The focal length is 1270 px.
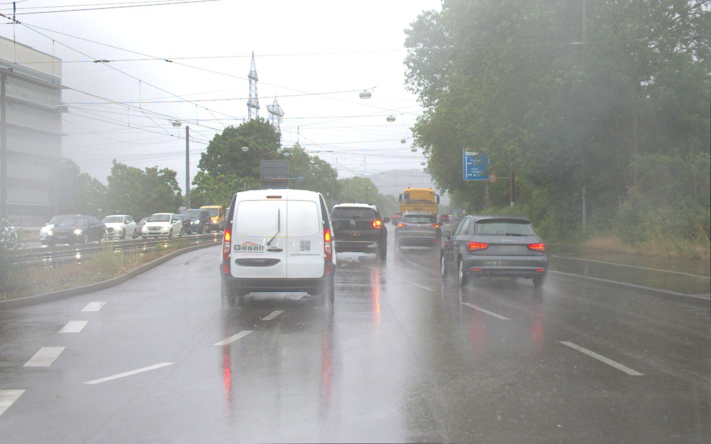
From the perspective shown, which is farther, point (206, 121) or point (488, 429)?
point (206, 121)

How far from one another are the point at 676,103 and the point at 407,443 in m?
36.1

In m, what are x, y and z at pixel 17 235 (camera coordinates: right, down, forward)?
(-5.17, 0.28, 19.53)

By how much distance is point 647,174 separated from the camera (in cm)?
4086

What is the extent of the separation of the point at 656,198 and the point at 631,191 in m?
5.40

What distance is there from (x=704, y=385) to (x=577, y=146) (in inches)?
1501

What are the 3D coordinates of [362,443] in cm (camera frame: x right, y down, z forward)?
(6, 147, 833)

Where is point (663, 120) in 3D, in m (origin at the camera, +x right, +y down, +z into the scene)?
(10.59, -3.31, 43.39)

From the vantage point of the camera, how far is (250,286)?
724 inches

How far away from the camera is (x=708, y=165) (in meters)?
38.1

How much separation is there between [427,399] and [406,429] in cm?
135

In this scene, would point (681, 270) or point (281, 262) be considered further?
point (681, 270)

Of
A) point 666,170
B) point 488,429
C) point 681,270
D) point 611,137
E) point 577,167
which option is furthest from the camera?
point 577,167

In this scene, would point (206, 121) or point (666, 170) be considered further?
point (666, 170)

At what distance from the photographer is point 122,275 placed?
77.9 ft

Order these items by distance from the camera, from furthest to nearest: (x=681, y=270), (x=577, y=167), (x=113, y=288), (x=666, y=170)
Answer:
(x=577, y=167)
(x=666, y=170)
(x=681, y=270)
(x=113, y=288)

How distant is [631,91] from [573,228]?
27.8ft

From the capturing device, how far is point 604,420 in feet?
31.0

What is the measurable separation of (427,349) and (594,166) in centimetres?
3281

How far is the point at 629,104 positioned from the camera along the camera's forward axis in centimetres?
4241

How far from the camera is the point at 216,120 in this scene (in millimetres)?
18273

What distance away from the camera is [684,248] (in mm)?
34438

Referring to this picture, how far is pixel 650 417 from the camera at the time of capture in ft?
31.2
